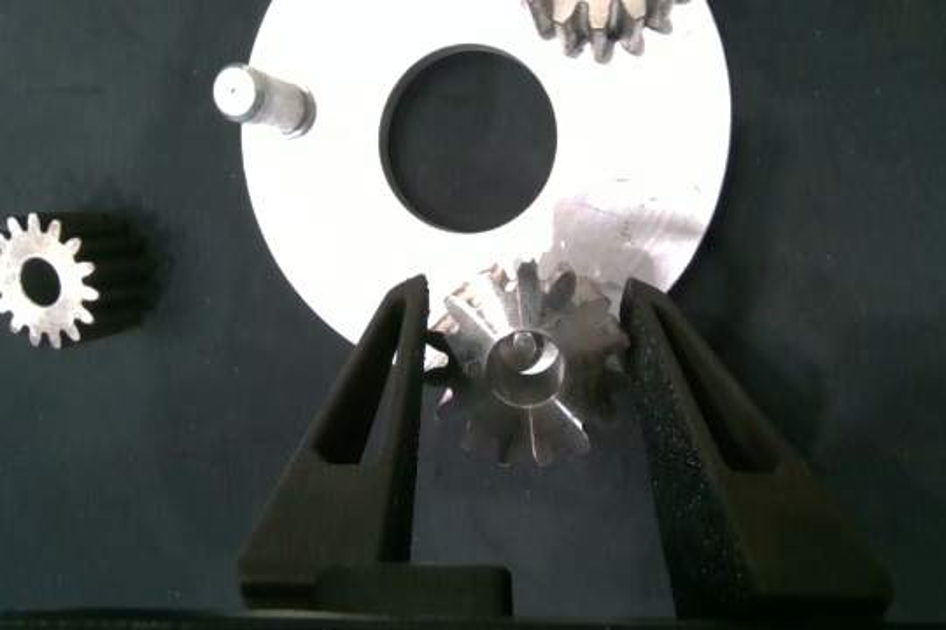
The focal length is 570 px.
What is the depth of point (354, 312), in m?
0.172
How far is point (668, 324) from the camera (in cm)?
10.5
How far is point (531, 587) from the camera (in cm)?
18.6
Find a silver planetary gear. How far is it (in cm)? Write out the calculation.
Pixel: (69, 282)
Edges: (65, 215), (69, 339)
Apparent size = sqrt((69 - 65)^2 + (339 - 215)^2) = 124 px
Real size: about 3.8 cm
Distance from the camera = focal length * real size / apparent size = 570 * 3.8 / 124 = 17.5 cm
